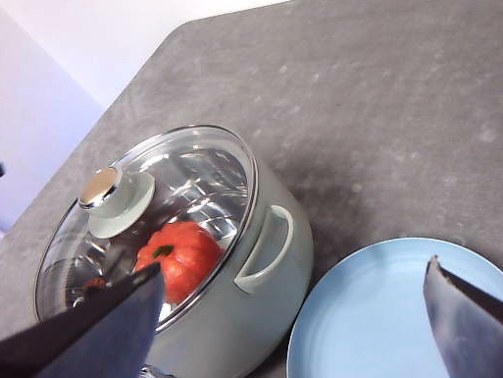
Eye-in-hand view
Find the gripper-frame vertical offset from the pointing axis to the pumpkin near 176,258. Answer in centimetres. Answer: 13.7 down
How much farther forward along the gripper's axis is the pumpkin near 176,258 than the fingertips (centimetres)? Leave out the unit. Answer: 24.4
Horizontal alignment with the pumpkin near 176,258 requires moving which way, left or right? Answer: left
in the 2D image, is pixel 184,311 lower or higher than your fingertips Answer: lower
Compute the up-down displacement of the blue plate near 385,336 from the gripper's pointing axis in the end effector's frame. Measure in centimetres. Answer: 18.6 down
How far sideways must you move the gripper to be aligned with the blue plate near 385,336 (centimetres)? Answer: 7.9 to the right
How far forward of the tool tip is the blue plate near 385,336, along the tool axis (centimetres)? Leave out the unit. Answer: 19.6
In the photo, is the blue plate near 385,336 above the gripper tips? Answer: no
